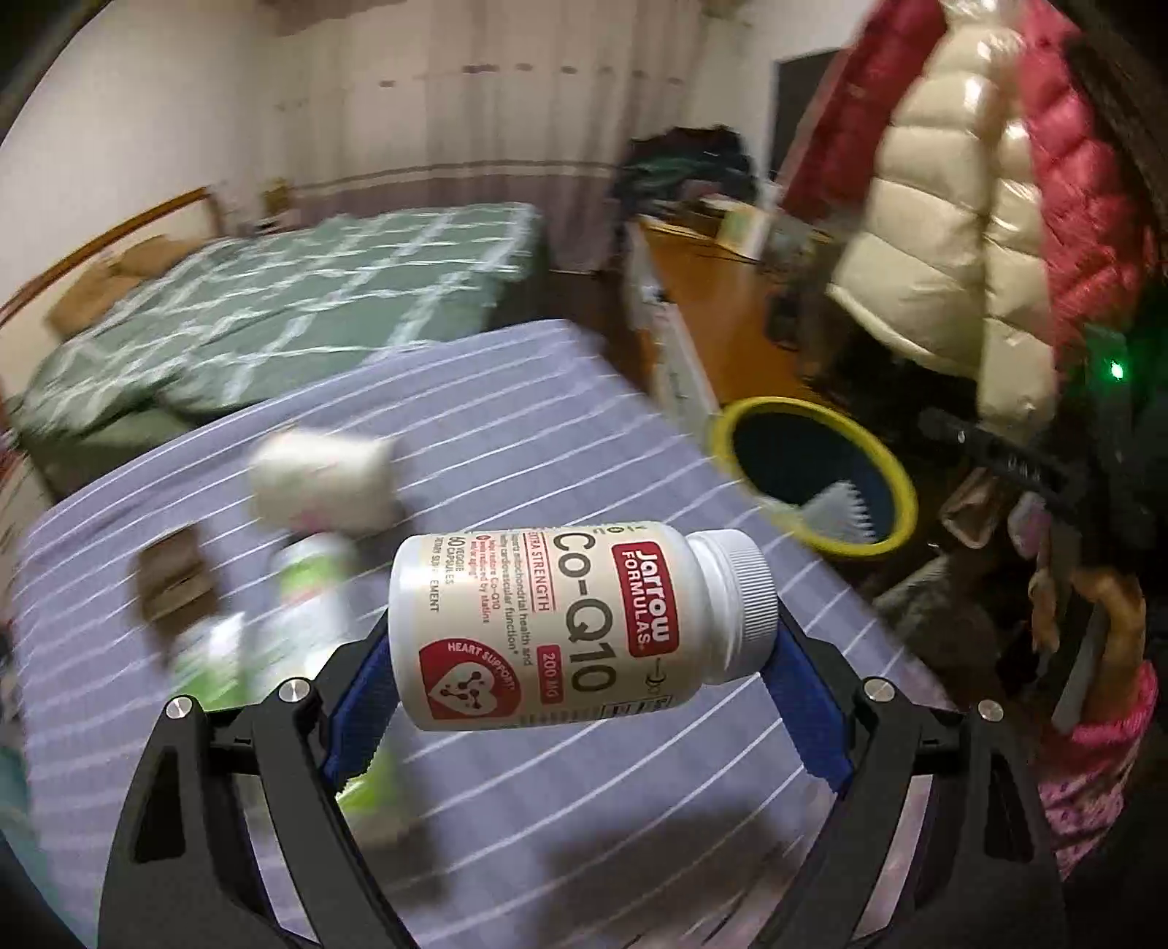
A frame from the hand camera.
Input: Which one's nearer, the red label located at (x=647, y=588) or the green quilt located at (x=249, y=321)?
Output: the red label
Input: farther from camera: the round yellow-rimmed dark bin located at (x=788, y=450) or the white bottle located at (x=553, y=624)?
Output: the round yellow-rimmed dark bin
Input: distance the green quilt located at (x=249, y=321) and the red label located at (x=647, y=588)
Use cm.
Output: 130.5 centimetres
